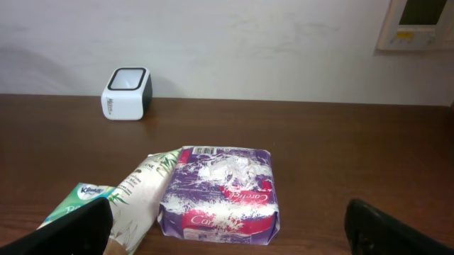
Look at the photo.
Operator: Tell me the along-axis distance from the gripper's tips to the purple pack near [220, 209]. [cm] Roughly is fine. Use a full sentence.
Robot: Along the gripper's pointing direction, the purple pack near [220, 209] lies ahead of the fingertips by 11 cm.
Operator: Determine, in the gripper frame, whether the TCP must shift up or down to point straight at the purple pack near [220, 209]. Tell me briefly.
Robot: Move down.
